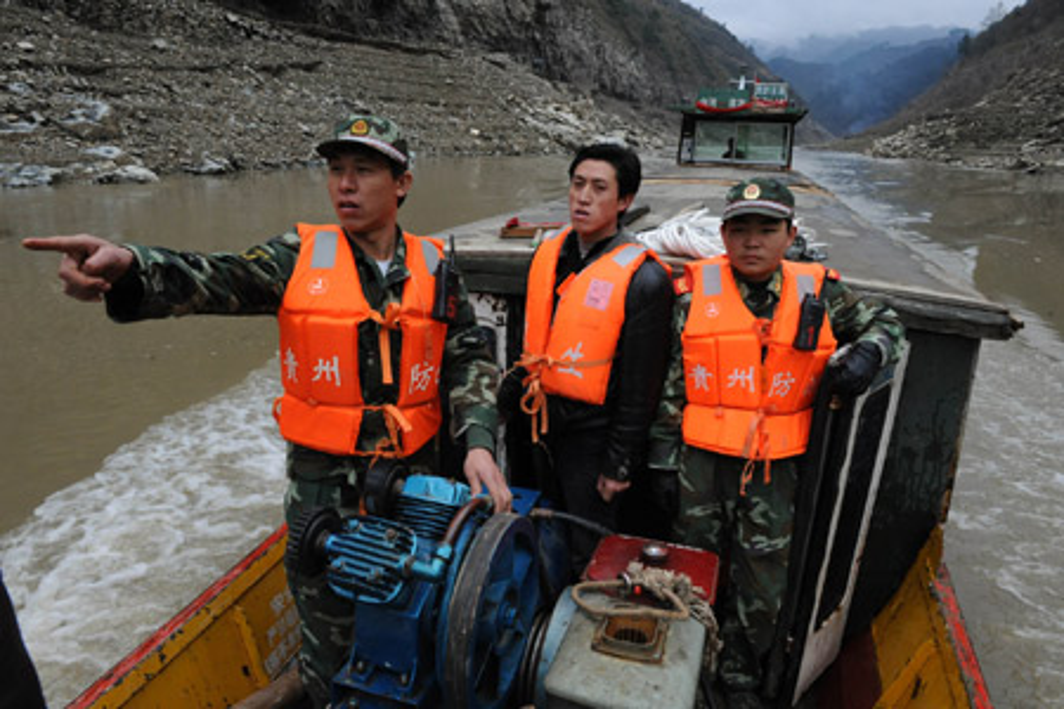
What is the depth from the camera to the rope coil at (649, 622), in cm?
170.0
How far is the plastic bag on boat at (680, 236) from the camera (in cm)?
312.5
